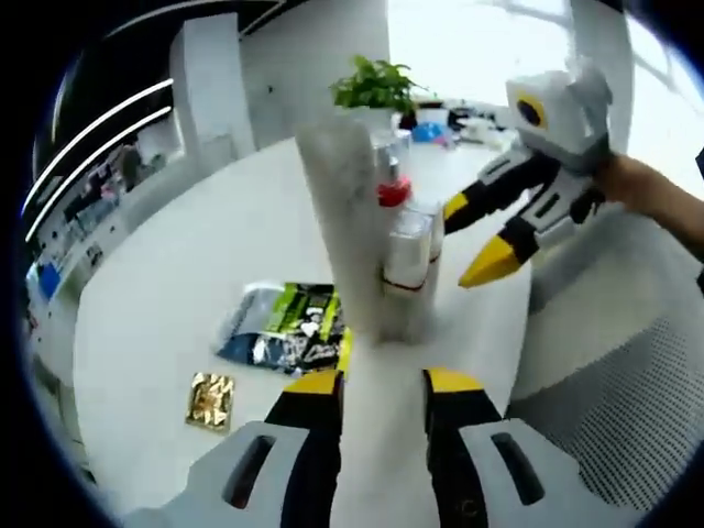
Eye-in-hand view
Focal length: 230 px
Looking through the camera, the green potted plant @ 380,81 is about 679 millimeters away.
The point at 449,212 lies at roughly 188 millimeters from the camera.
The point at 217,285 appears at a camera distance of 282 millimeters.
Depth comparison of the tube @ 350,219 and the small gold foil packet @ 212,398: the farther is the small gold foil packet.
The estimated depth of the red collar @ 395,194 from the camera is 152 millimeters.
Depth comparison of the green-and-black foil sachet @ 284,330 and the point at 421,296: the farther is the green-and-black foil sachet @ 284,330.
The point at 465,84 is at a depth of 1467 millimeters.
